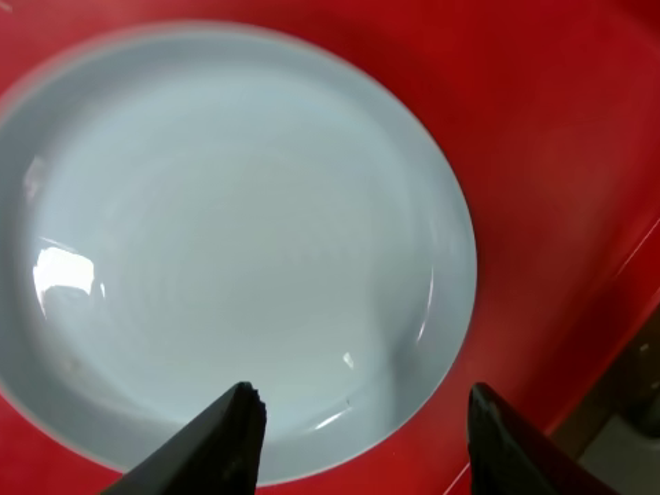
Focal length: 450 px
[request] Would you say the spot at pixel (261, 237) lies more than 30cm from where the camera is? Format: JSON
[reply] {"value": false}
[request] What's the camera's distance to the spot at pixel (481, 279) (centimeters)? Format: JSON
[reply] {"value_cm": 19.2}
[request] How much distance separates the camera from the spot at pixel (270, 292) (centimeters)? Format: JSON
[reply] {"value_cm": 19.0}
